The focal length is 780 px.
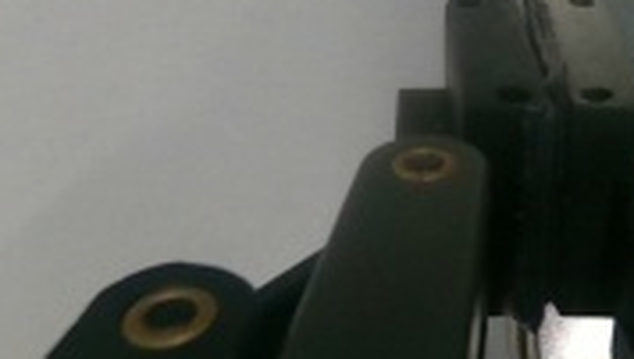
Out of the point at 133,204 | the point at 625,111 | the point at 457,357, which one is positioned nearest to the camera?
the point at 457,357

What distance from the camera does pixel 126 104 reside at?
163 mm

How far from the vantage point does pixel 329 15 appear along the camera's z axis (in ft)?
0.54

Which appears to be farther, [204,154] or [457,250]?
[204,154]

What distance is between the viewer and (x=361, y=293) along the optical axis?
0.208ft

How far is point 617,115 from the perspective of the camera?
0.08 m

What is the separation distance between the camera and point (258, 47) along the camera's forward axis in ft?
0.54

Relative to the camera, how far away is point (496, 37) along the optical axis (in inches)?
3.89

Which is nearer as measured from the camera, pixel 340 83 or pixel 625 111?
pixel 625 111

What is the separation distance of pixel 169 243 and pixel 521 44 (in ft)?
0.28

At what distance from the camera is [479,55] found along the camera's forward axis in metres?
0.10

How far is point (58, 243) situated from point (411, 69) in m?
0.07

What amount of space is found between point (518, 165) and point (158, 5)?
10.4cm

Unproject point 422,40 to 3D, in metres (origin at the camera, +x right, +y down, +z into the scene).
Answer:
(0.022, -0.030, 0.163)

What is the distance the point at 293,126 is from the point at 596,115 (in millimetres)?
87

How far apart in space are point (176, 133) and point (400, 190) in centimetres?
9.2

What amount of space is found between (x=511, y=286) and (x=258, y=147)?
79 mm

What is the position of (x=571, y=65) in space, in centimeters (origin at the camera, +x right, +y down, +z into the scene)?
(3.0, -1.3, 8.7)

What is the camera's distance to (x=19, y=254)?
0.16 m

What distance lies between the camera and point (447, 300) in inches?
2.42

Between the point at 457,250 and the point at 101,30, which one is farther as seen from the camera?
the point at 101,30

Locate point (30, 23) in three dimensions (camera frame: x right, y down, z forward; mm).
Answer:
(-57, -32, 168)

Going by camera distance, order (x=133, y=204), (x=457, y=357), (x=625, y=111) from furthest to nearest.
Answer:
(x=133, y=204), (x=625, y=111), (x=457, y=357)
